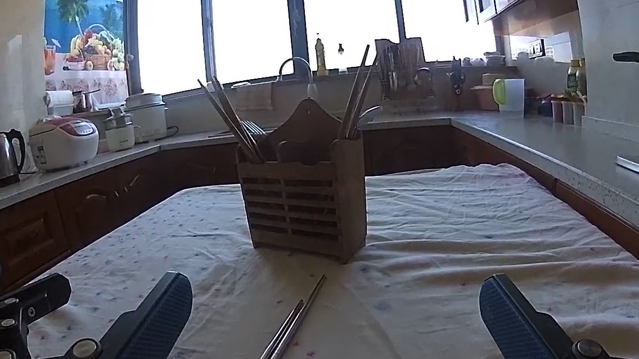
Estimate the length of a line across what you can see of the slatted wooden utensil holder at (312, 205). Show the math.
Physical size ≈ 18.3 cm
Edges: (297, 107), (305, 251)
Size in the image = √((305 - 297)² + (251 - 107)²) = 144 px
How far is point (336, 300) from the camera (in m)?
0.307
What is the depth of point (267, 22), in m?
2.123
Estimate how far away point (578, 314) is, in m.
0.217
